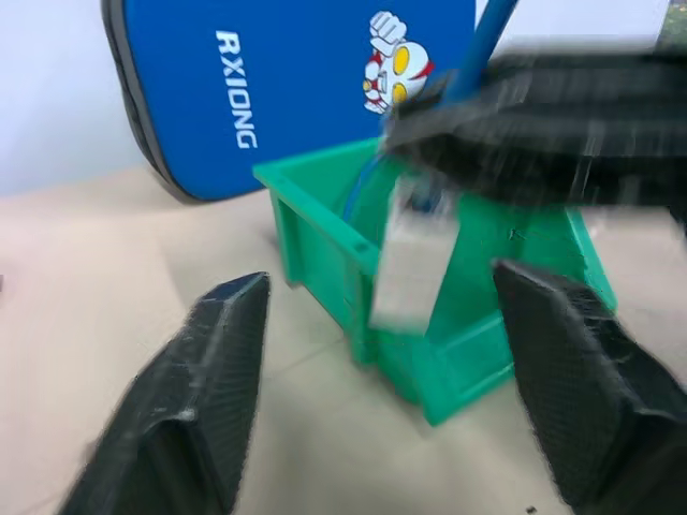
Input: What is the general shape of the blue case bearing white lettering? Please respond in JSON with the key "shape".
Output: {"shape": "rectangular with rounded corners"}
Input: hey which is further back, the white coupler seen at (410, 269) or the green bin seen at (321, 227)
Output: green bin
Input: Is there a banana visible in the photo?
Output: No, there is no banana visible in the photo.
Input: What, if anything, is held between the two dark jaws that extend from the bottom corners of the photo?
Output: Nothing is held between those two jaws, which are spread apart.
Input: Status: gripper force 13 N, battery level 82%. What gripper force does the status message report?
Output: 13 N
